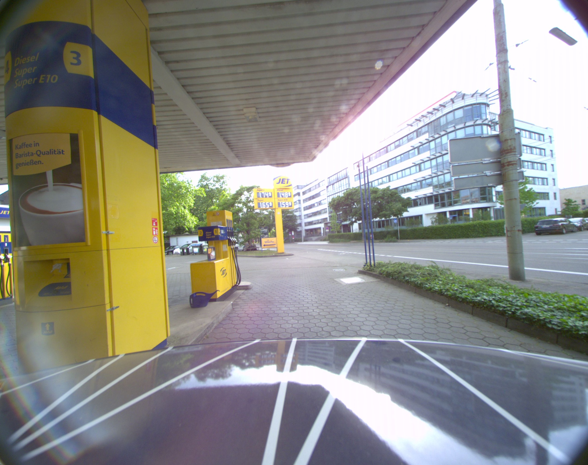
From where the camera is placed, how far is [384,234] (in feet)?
117

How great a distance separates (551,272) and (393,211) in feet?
74.2

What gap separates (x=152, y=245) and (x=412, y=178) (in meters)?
44.7

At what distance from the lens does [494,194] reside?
3081 centimetres

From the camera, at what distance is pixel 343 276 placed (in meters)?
8.73

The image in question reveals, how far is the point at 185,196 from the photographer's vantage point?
3628 centimetres

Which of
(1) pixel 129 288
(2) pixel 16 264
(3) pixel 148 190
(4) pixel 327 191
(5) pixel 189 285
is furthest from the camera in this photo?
(4) pixel 327 191

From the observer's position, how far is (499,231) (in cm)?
2354

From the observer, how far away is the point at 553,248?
12940 mm

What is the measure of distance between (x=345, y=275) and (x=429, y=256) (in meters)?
8.07

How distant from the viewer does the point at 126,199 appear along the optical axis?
2.27 meters

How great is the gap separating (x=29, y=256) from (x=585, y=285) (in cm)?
1155

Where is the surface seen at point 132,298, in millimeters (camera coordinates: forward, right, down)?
(2258, -1778, 689)

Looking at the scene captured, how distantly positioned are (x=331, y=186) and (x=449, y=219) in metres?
36.6

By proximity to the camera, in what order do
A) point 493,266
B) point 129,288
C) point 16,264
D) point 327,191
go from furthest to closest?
point 327,191
point 493,266
point 129,288
point 16,264

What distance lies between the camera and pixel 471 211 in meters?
31.1

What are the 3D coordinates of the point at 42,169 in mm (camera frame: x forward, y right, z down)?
(1755, -2146, -556)

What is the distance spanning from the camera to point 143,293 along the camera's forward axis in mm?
2431

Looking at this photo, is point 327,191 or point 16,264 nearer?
point 16,264

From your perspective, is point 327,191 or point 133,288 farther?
point 327,191

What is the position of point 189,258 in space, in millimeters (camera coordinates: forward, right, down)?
(22476, -11478, 2613)

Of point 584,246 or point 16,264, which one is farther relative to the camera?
point 584,246

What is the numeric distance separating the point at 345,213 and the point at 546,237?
75.2ft
